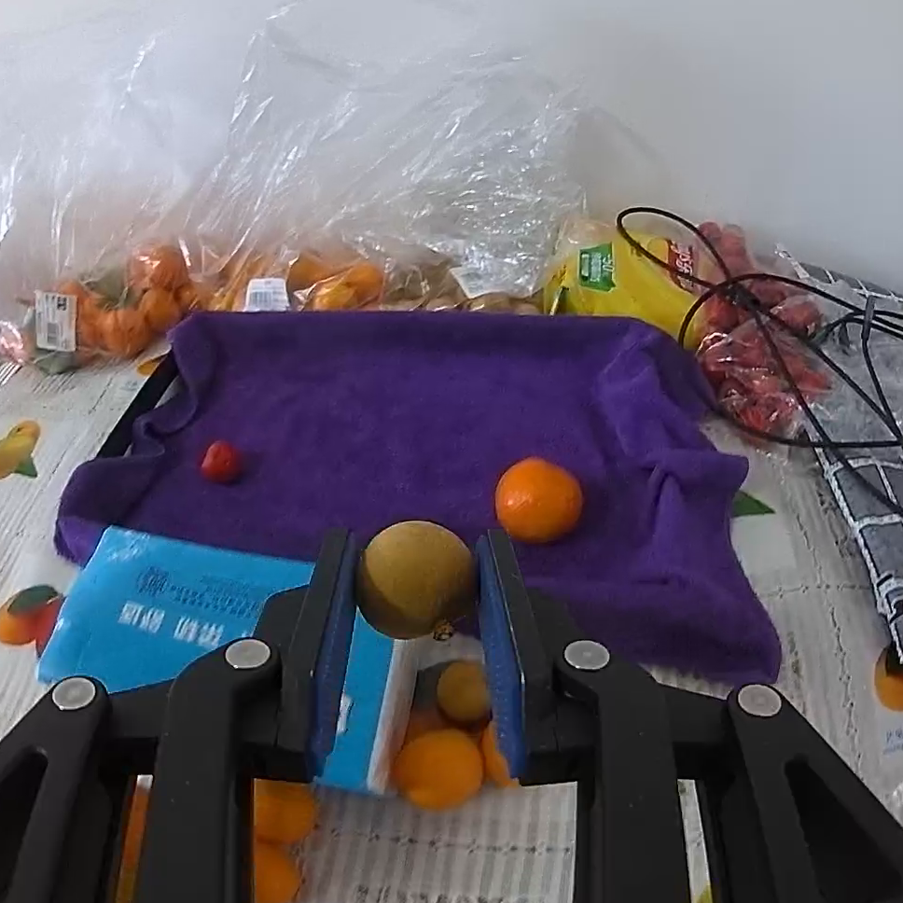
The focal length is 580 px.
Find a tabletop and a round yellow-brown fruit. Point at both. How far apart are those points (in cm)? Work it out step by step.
Tabletop: pixel (826, 596), depth ≈ 23.2 cm
Round yellow-brown fruit: pixel (415, 577), depth ≈ 10.5 cm
Difference across the image ≈ 22.6 cm
Depth difference = 23.2 − 10.5 = 12.7 cm
Total distance = √(difference across the image² + depth difference²) = √(22.6² + 12.7²) = 25.9 cm
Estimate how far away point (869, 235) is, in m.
0.408
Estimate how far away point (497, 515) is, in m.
0.277
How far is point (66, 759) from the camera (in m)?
0.048
